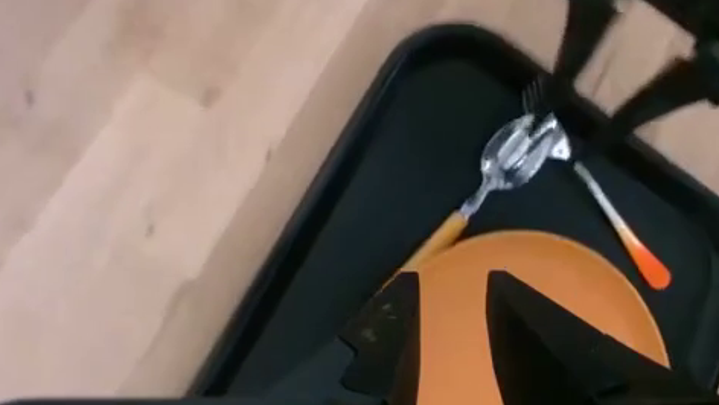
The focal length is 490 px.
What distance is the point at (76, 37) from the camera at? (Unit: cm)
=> 31.4 centimeters
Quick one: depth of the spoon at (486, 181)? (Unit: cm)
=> 35.6 centimeters
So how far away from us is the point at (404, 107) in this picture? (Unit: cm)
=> 35.0 centimeters
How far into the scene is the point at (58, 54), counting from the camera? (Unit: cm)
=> 31.1 centimeters
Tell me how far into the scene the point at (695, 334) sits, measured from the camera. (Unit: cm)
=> 38.0 centimeters
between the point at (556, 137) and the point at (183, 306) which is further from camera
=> the point at (556, 137)
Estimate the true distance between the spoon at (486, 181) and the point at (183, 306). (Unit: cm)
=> 22.0 centimeters
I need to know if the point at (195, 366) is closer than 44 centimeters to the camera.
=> yes
